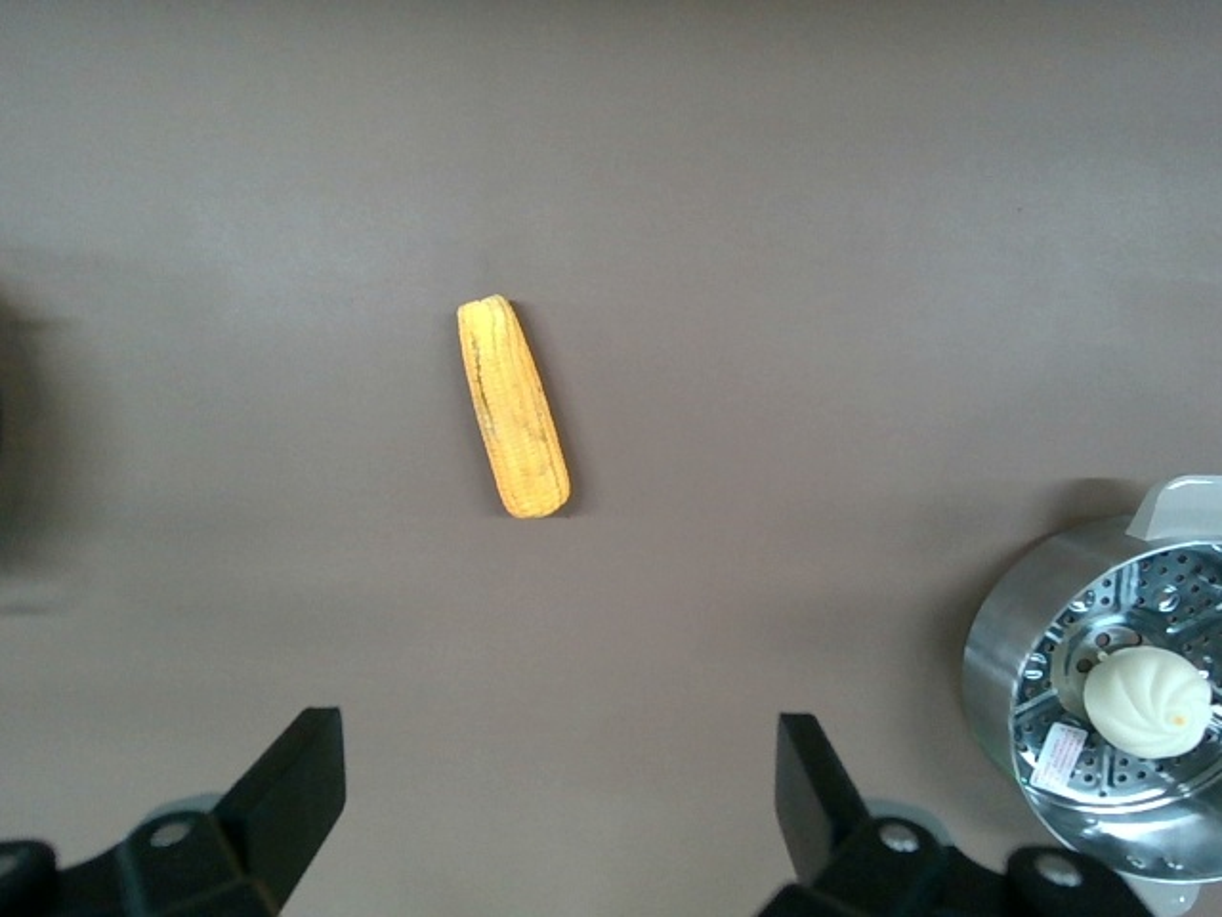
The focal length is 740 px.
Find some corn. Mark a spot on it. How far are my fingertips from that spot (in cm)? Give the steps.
Where the fingertips would meet: at (567, 730), depth ≈ 16.4 cm
Corn: at (503, 377), depth ≈ 49.8 cm
Ahead = object depth - fingertip depth = 49.8 - 16.4 = 33.4 cm
Right of the fingertips ≈ -6.5 cm
Down from the fingertips ≈ -11.6 cm
Distance = √(ahead² + right² + down²) = √(33.4² + (-6.5)² + (-11.6)²) = 35.9 cm
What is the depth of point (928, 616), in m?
0.554
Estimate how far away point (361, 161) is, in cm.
51.9
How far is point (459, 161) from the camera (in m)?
0.517
